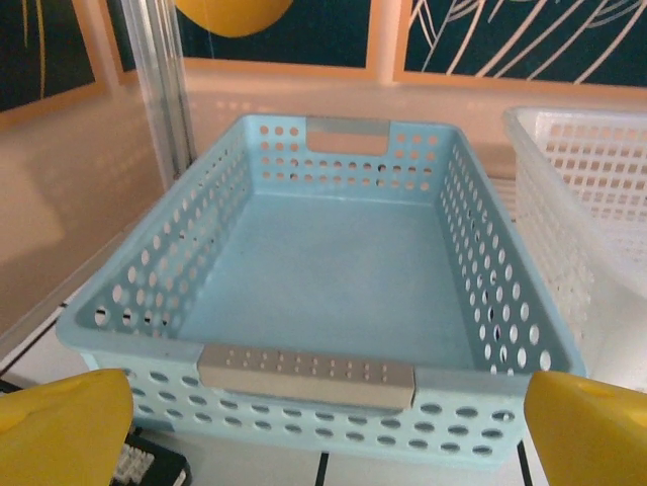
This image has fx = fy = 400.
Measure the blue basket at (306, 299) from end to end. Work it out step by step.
Real size: about 20.7 cm
Edges: (113, 256), (553, 307)
Size in pixels = sqrt((553 - 113)^2 + (307 - 256)^2) = 443 px
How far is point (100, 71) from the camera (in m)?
0.394
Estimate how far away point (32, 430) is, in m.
0.065
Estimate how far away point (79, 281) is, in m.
0.318
